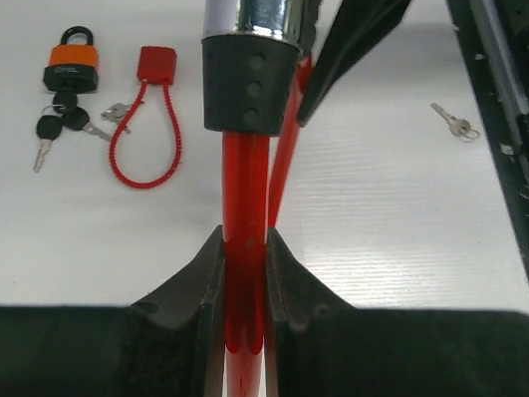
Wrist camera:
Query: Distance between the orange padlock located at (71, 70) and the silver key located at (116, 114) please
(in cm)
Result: 5.4
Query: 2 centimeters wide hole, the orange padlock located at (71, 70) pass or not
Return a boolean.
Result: false
